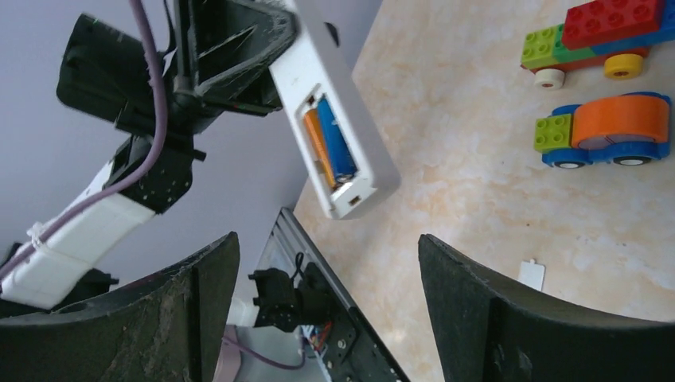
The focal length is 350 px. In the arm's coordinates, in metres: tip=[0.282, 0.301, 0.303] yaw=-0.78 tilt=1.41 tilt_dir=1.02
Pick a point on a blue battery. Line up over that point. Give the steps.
Blue battery: pixel (343, 166)
Where the gripper would land: (589, 295)
Gap right in the picture ≈ 0.013 m (measured parallel to the ground, though from here the point appears left of the landing spot)
Gap up in the picture ≈ 0.030 m
Picture right, in the arm's axes = (cos(yaw), sin(yaw)) = (cos(-0.78), sin(-0.78)) = (0.711, -0.703)
Picture up, in the arm's axes = (-sin(yaw), cos(yaw)) = (0.703, 0.711)
Move = gap right × picture right + gap up × picture up = 0.013 × (0.711, -0.703) + 0.030 × (0.703, 0.711) = (0.030, 0.012) m
Target = tip + move = (0.282, 0.301) + (0.030, 0.012) = (0.312, 0.313) m
Length of the move = √(0.030² + 0.012²) = 0.032 m
Lined up already (within 0.02 m)? 0.032 ≥ 0.02, so no
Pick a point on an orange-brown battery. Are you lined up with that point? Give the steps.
Orange-brown battery: pixel (313, 125)
Where the gripper would land: (589, 295)
Gap right in the picture ≈ -0.001 m
Gap up in the picture ≈ 0.057 m
Picture right, in the arm's axes = (cos(yaw), sin(yaw)) = (cos(-0.78), sin(-0.78)) = (0.711, -0.703)
Picture up, in the arm's axes = (-sin(yaw), cos(yaw)) = (0.703, 0.711)
Move = gap right × picture right + gap up × picture up = -0.001 × (0.711, -0.703) + 0.057 × (0.703, 0.711) = (0.039, 0.041) m
Target = tip + move = (0.282, 0.301) + (0.039, 0.041) = (0.321, 0.342) m
Length of the move = √(0.039² + 0.041²) = 0.057 m
Lined up (within 0.02 m)? 0.057 ≥ 0.02, so no
